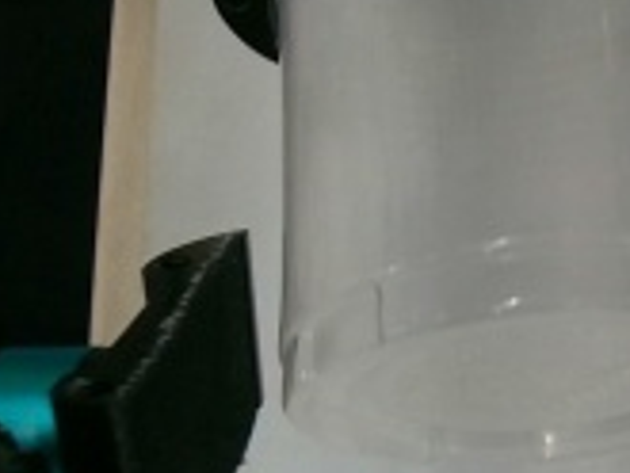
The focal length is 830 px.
As the crow flies, the cup located at (x=505, y=173) to pixel (x=181, y=135) is 155 mm.
The range from the camera to the cup located at (x=505, y=173) is 92 mm.
Pixel (x=261, y=425) lies at roughly 210 mm from the camera.
Of the two, pixel (x=223, y=127) and pixel (x=414, y=150), the one nearest the camera is pixel (x=414, y=150).
The range offset of pixel (x=181, y=135) beyond pixel (x=341, y=55) is 131 mm.
